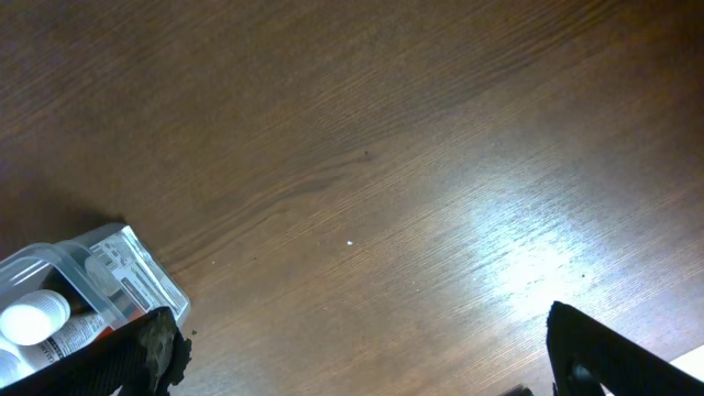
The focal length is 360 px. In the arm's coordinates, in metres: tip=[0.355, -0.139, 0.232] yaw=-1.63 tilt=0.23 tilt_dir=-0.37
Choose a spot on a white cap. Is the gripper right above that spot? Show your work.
White cap: at (35, 315)
Where the gripper would land: (331, 179)
Gap right in the image ~ -0.187 m
Gap up in the image ~ -0.065 m
Image right, in the arm's axes = (cos(yaw), sin(yaw)) = (cos(-1.63), sin(-1.63)) = (-0.059, -0.998)
Image up, in the arm's axes = (-sin(yaw), cos(yaw)) = (0.998, -0.059)
Move = gap right * image right + gap up * image up = -0.187 * (-0.059, -0.998) + (-0.065) * (0.998, -0.059) = (-0.054, 0.190) m
Target = tip + move = (0.355, -0.139) + (-0.054, 0.190) = (0.301, 0.051) m
Length of the move = sqrt((-0.054)**2 + 0.190**2) = 0.198 m
Lined up (within 0.02 m)? 0.198 >= 0.02, so no
